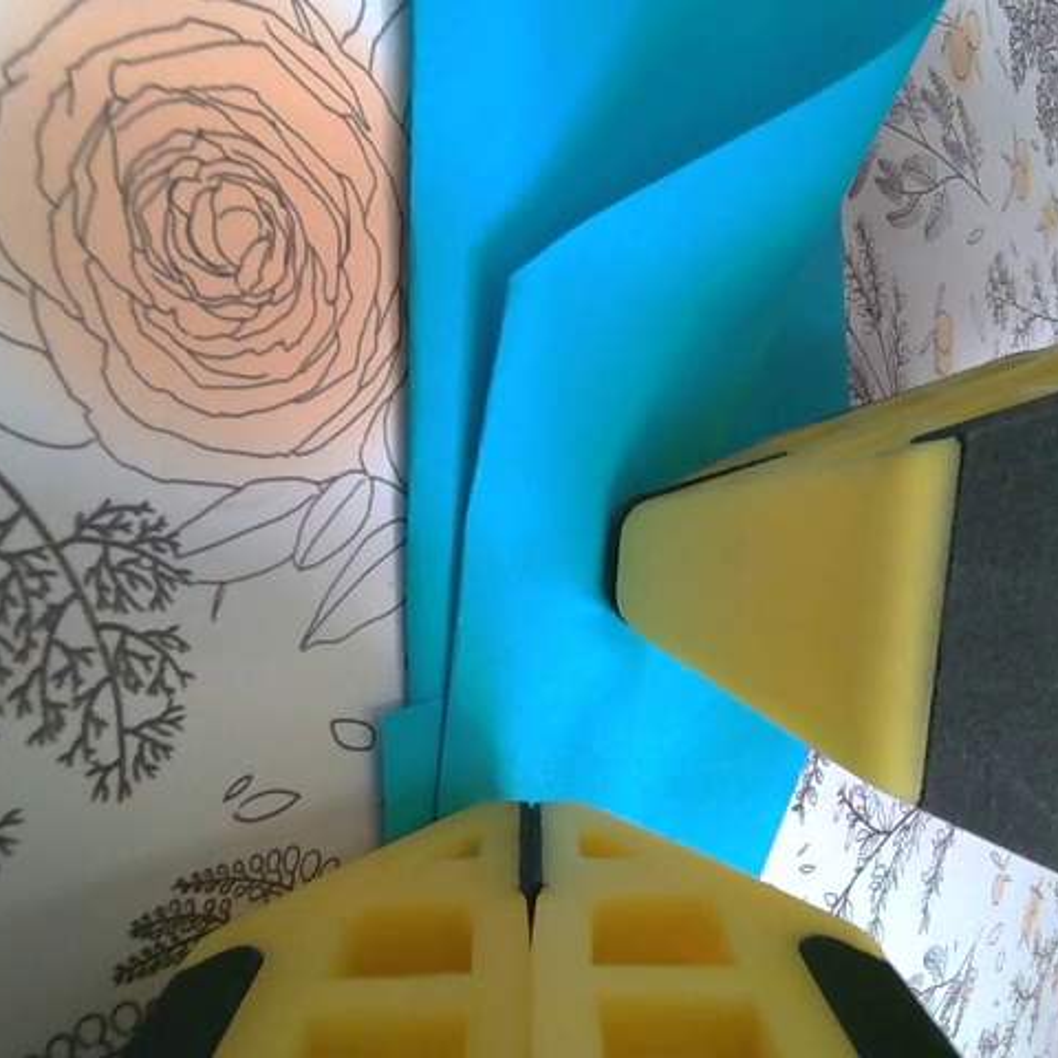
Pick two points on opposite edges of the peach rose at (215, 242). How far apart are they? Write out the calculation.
Actual size ≈ 3.5 cm
Opposite edges: (1, 242), (400, 242)
Size in pixels = 400 - 1 = 399 px
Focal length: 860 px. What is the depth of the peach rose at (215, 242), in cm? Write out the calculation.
Distance = focal length × actual size / size in pixels = 860 × 3.5 / 399 = 7.5 cm
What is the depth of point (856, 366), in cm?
15.5
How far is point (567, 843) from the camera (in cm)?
8.0
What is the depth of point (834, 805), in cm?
15.7
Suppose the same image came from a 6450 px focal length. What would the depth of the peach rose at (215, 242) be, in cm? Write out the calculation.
Distance = focal length × actual size / size in pixels = 6450 × 3.5 / 399 = 56.6 cm
